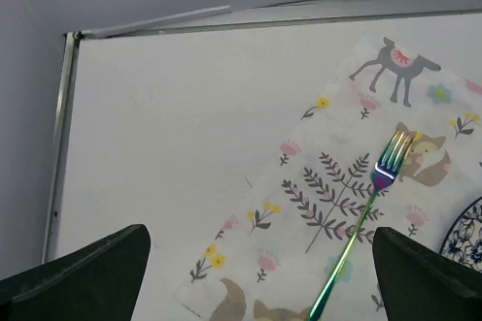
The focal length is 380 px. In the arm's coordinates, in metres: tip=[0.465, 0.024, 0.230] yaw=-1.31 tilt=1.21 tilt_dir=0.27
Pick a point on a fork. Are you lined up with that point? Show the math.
Fork: pixel (388, 167)
Where the gripper would land if it went straight down: (277, 283)
Offset right in the image ≈ 0.111 m
Offset up in the image ≈ 0.112 m
Image right, in the arm's axes = (cos(yaw), sin(yaw)) = (cos(-1.31), sin(-1.31)) = (0.258, -0.966)
Image up, in the arm's axes = (-sin(yaw), cos(yaw)) = (0.966, 0.258)
Move = offset right · image right + offset up · image up = 0.111 · (0.258, -0.966) + 0.112 · (0.966, 0.258) = (0.137, -0.078) m
Target = tip + move = (0.465, 0.024) + (0.137, -0.078) = (0.602, -0.054) m
Length of the move = √(0.137² + (-0.078)²) = 0.158 m
Lined up (within 0.02 m)? 0.158 ≥ 0.02, so no
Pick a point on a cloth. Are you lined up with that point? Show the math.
Cloth: pixel (256, 281)
Where the gripper would land if it went straight down: (277, 283)
Offset right in the image ≈ -0.020 m
Offset up in the image ≈ 0.002 m
Image right, in the arm's axes = (cos(yaw), sin(yaw)) = (cos(-1.31), sin(-1.31)) = (0.258, -0.966)
Image up, in the arm's axes = (-sin(yaw), cos(yaw)) = (0.966, 0.258)
Move = offset right · image right + offset up · image up = -0.020 · (0.258, -0.966) + 0.002 · (0.966, 0.258) = (-0.003, 0.020) m
Target = tip + move = (0.465, 0.024) + (-0.003, 0.020) = (0.462, 0.044) m
Length of the move = √((-0.003)² + 0.020²) = 0.02022 m
Lined up (within 0.02 m)? 0.02022 ≥ 0.02, so no
